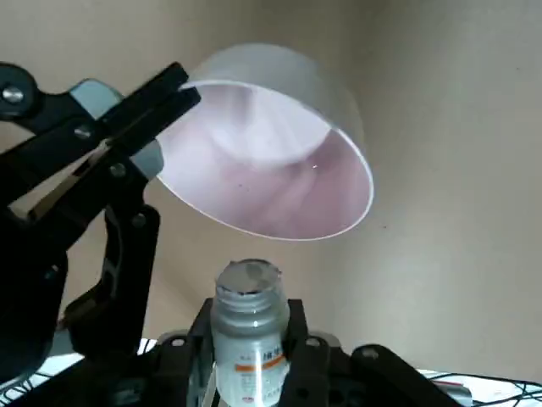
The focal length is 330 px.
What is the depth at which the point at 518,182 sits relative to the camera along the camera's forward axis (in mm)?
402

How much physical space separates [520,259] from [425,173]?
0.648 ft

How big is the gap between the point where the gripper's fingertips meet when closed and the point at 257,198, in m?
0.096

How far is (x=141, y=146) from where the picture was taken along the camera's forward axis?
13.0 centimetres

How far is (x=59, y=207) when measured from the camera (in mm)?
118

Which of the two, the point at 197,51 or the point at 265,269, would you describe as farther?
the point at 197,51

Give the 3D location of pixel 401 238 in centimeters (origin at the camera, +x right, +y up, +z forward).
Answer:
(18.2, -4.3, 46.2)

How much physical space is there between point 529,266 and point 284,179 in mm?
434

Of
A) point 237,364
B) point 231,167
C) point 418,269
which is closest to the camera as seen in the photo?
point 237,364

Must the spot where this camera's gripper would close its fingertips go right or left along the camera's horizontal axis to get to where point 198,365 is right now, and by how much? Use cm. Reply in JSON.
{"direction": "left", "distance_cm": 1.7}

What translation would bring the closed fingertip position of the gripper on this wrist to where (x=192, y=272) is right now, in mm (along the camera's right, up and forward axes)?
(-123, -55, 385)

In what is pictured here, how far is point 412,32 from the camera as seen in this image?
0.338 meters

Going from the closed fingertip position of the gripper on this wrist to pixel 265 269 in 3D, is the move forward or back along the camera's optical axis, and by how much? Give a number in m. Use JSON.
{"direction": "back", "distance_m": 0.022}

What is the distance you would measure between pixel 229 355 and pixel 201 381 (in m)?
0.013

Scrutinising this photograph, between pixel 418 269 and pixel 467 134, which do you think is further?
pixel 418 269

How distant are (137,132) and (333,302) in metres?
0.472

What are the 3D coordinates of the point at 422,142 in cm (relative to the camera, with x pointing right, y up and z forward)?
(18.0, 7.9, 39.3)

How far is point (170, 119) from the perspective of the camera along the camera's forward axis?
0.136 metres

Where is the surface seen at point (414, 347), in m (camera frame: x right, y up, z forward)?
(0.247, -0.241, 0.566)

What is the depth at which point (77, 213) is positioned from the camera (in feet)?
0.398

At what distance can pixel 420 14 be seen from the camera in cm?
32.9

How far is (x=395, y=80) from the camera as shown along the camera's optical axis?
36.3 centimetres

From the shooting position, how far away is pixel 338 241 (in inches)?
18.74

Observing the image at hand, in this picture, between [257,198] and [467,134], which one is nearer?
[257,198]

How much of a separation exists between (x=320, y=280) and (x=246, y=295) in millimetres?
413

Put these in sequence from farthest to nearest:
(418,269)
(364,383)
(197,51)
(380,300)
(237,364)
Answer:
(380,300) > (418,269) > (197,51) > (237,364) > (364,383)

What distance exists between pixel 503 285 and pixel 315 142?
436 mm
